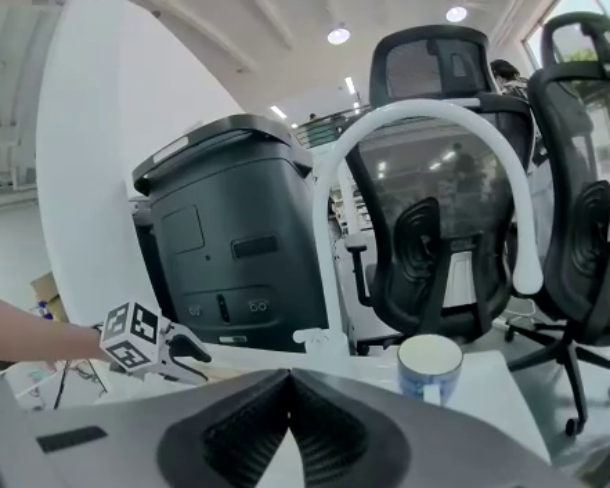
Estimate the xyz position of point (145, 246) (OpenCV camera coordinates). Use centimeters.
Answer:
(-69.7, -0.2, 77.2)

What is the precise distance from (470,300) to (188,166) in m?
0.887

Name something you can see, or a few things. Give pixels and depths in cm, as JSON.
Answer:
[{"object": "white cup", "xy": [429, 367], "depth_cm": 19.1}]

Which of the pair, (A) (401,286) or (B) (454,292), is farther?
(A) (401,286)

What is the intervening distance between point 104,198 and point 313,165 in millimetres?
640

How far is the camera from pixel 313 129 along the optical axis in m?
5.852

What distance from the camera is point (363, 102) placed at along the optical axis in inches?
211.77

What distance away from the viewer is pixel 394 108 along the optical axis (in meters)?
0.163

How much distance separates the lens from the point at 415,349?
22.4 cm

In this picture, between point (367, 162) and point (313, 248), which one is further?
point (313, 248)

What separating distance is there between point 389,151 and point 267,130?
29.6cm

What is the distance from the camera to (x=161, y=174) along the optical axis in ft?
1.814

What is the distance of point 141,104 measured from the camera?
1.350 metres

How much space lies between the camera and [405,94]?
404 mm

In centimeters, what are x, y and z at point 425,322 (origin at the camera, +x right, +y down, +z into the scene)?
(36.2, 22.6, 55.1)

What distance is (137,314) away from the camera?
0.237 meters

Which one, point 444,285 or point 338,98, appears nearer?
point 444,285

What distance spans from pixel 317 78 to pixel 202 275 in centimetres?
652.1
